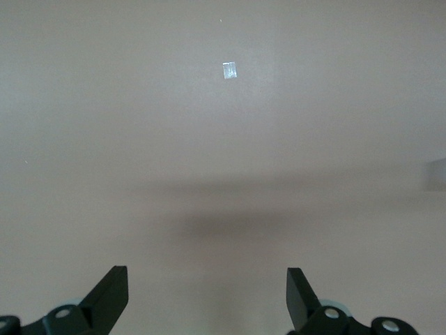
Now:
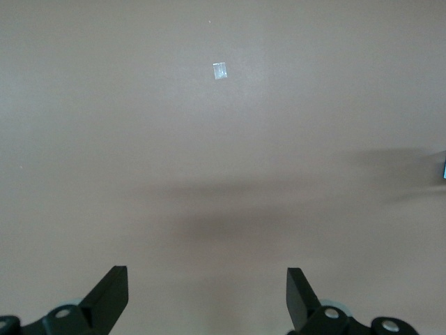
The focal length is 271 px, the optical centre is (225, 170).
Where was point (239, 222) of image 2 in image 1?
[244, 222]
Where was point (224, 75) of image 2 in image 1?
[234, 74]
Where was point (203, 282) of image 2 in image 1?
[206, 282]
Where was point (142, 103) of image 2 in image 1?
[150, 101]
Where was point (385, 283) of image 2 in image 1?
[388, 287]
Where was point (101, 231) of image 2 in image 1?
[105, 228]
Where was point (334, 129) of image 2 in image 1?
[342, 132]
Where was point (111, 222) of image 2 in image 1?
[116, 219]
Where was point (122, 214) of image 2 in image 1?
[127, 212]
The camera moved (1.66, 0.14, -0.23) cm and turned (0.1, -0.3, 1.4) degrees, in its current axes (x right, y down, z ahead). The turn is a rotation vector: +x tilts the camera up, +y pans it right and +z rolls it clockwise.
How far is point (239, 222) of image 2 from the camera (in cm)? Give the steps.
Match in image 1: (244, 222)
Lens distortion: small
With the camera's turn undone = (244, 222) rotated by (-0.1, 0.3, -1.4) degrees = (247, 222)
Parallax in x = 247 - 239 = 8 px, too small to triangulate
Depth by eye: about 59.0 cm
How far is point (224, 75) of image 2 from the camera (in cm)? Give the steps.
Match in image 1: (234, 74)
Lens distortion: small
With the camera's turn undone = (234, 74) rotated by (-0.1, 0.3, -1.4) degrees = (233, 74)
Parallax in x = 233 - 224 = 9 px, too small to triangulate
Depth by eye: about 53.2 cm
